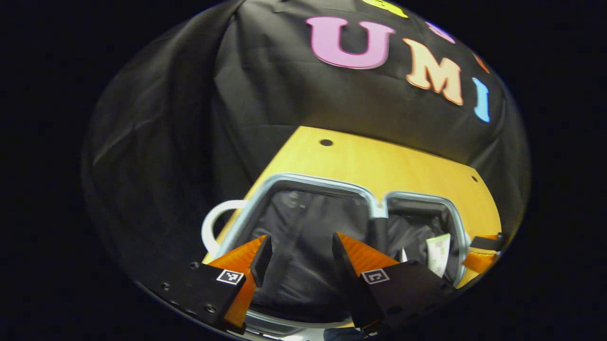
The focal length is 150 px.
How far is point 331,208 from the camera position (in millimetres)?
270

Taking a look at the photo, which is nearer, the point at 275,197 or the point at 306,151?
the point at 275,197

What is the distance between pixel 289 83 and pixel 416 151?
66.6 cm

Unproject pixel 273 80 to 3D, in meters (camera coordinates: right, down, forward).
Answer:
(-0.125, -0.441, 0.512)

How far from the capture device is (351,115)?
0.57 m

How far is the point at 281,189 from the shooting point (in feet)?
1.01

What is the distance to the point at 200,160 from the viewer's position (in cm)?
56.8

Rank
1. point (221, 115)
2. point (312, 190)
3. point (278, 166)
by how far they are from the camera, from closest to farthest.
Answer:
1. point (312, 190)
2. point (278, 166)
3. point (221, 115)

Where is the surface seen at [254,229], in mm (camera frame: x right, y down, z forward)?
(-83, 108, 231)

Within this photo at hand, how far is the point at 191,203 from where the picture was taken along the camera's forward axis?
1.784ft

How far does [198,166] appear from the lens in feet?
1.86

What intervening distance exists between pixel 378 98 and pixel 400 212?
479mm

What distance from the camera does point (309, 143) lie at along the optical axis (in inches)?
22.30

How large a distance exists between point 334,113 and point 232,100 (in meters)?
0.47

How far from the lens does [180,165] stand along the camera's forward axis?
18.37 inches

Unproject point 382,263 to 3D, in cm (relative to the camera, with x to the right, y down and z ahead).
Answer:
(5.4, 6.9, 7.6)

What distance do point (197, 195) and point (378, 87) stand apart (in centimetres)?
92.9

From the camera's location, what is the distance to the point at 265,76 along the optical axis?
50.2 centimetres

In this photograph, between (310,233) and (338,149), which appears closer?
(310,233)

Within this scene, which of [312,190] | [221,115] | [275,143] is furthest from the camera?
[275,143]

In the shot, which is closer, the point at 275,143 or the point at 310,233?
the point at 310,233

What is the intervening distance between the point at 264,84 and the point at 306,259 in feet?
2.28

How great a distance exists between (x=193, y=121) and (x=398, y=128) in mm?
868
